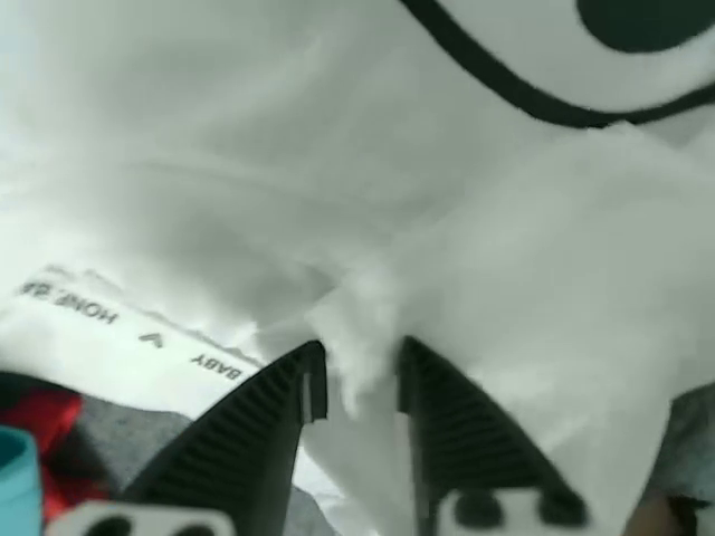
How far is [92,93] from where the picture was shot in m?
0.11

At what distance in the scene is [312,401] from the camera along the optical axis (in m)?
0.12

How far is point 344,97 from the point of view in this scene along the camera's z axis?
11.1 centimetres

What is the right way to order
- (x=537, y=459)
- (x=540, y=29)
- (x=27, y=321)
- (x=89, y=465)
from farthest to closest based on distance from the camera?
1. (x=89, y=465)
2. (x=27, y=321)
3. (x=540, y=29)
4. (x=537, y=459)

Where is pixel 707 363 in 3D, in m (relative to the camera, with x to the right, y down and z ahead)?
(0.096, 0.026, 0.138)

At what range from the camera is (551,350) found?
134 mm

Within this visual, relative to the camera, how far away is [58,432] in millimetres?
136

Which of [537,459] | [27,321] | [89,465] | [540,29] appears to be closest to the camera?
[537,459]

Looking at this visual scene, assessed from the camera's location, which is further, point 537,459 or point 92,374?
point 92,374

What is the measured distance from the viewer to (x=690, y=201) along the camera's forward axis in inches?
4.65

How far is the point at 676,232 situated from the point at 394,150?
0.232 feet

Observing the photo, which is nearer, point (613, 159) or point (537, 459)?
point (537, 459)

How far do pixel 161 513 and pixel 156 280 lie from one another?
2.53 inches

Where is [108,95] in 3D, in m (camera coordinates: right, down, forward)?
(-0.054, -0.038, 0.110)

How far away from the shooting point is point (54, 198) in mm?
119

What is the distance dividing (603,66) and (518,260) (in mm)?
46

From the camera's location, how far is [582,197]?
0.12 meters

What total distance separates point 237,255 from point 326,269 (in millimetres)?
23

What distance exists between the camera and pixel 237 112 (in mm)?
112

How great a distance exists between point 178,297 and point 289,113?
0.05 meters

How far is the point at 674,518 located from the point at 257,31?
0.19 metres

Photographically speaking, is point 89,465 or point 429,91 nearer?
point 429,91

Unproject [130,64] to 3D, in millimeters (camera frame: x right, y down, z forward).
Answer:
(-48, -43, 107)
